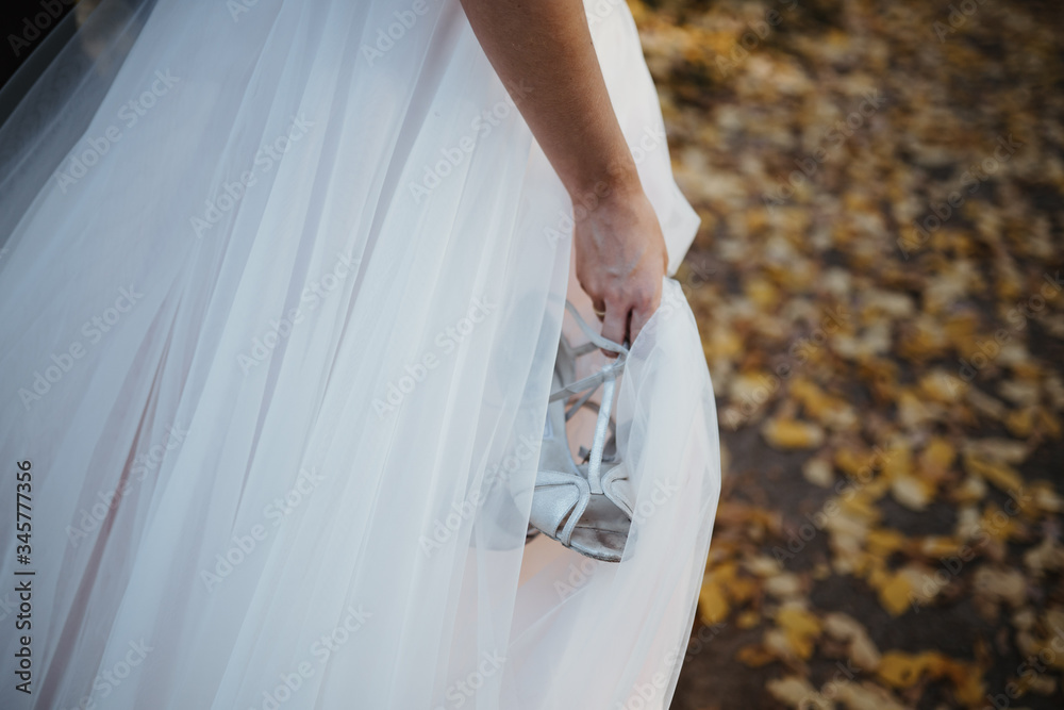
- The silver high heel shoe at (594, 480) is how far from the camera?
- 57.9 centimeters.
